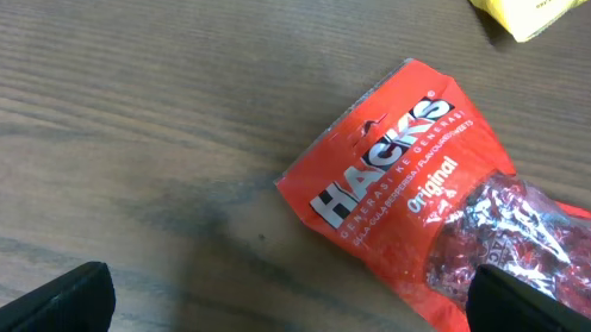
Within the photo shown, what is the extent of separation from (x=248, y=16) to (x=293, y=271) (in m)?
0.16

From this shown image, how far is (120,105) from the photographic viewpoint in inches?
8.63

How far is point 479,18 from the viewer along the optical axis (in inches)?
10.35

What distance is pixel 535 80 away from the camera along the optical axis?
0.25 meters

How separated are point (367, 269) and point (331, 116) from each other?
0.288 feet

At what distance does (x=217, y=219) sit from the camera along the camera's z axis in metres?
0.20

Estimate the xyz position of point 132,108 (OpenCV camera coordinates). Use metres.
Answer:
(-0.094, -0.033, 0.219)

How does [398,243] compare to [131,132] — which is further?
[131,132]

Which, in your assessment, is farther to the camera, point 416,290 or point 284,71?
point 284,71

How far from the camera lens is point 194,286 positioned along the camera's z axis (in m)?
0.19

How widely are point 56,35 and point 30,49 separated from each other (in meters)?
0.02

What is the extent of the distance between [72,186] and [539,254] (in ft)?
0.73

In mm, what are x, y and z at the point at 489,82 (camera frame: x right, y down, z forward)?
(122, -53, 244)

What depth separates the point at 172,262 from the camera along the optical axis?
19.1 cm

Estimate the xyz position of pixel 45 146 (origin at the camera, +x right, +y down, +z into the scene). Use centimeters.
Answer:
(-13.6, -1.0, 20.7)

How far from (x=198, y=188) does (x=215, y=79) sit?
0.07 metres

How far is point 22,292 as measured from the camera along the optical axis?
181mm

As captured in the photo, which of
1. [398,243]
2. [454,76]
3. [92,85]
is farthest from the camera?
[454,76]

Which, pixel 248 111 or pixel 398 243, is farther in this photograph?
pixel 248 111

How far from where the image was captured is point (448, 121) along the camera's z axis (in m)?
0.19

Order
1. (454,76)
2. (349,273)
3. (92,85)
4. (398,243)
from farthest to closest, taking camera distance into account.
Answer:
(454,76) → (92,85) → (349,273) → (398,243)

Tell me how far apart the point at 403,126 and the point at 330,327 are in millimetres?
104

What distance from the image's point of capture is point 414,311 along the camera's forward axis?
0.19 meters
